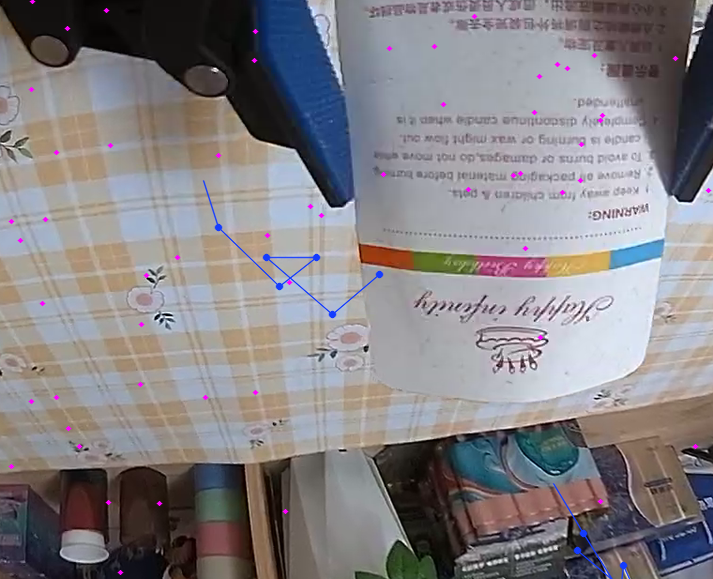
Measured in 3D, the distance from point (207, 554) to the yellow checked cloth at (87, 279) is 375 mm.
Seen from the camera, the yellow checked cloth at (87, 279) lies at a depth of 403 mm.
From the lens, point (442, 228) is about 115 mm away.
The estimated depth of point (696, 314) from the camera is 547 mm.
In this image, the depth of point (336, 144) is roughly 110 mm.
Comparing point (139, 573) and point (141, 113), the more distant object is point (139, 573).
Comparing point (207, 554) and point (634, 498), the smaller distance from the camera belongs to point (207, 554).
